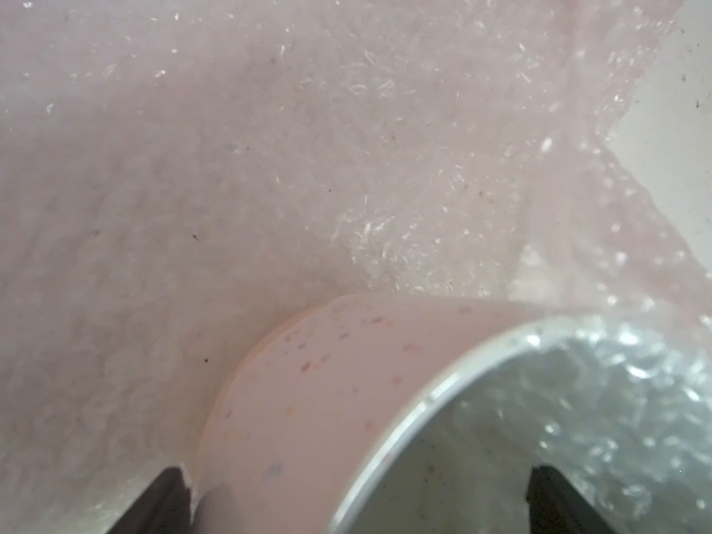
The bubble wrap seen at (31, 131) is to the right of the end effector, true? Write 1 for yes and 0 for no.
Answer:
0
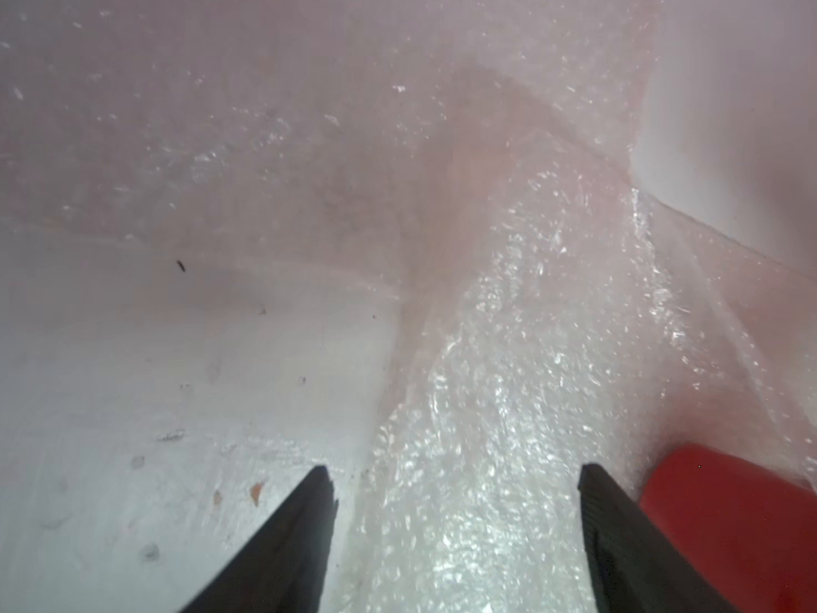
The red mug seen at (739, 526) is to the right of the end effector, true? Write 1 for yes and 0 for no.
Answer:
1
